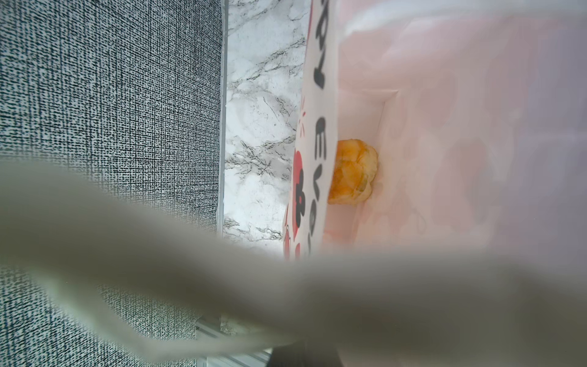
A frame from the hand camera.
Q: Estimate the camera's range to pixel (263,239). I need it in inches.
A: Approx. 14.8 in.
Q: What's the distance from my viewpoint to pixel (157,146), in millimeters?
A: Approx. 353 mm.
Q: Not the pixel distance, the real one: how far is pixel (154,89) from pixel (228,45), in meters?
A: Approx. 0.146 m.
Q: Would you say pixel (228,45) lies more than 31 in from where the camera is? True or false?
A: False.
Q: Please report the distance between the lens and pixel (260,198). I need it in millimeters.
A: Approx. 372 mm.
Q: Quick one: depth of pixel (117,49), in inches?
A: Approx. 11.4 in.
